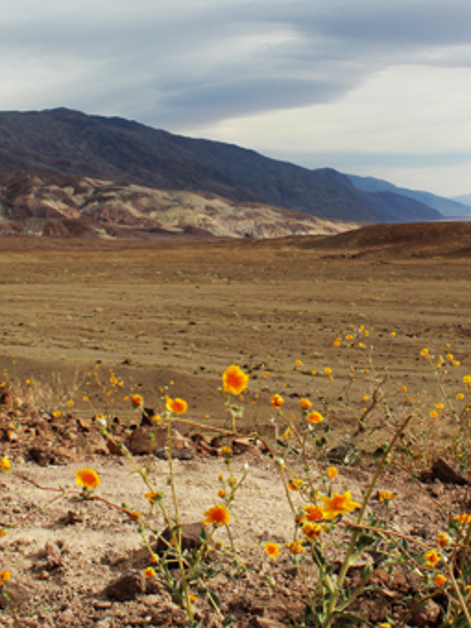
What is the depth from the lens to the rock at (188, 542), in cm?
278.0
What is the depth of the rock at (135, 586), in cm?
248.8
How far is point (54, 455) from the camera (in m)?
4.336
